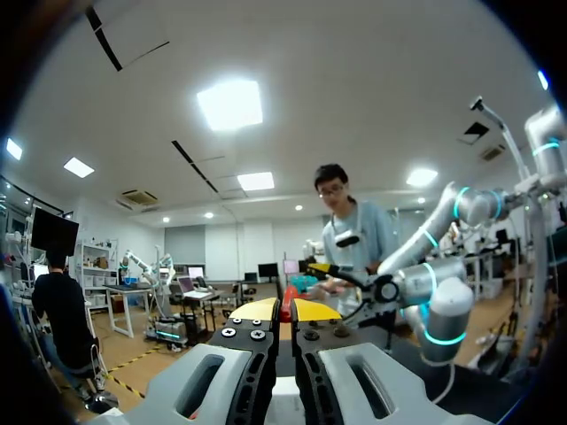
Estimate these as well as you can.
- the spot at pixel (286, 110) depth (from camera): 1.77 meters
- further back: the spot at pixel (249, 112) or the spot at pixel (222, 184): The spot at pixel (222, 184)
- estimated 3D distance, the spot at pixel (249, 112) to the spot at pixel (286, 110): 0.40 meters
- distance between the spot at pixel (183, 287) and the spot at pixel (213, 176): 1.85 meters
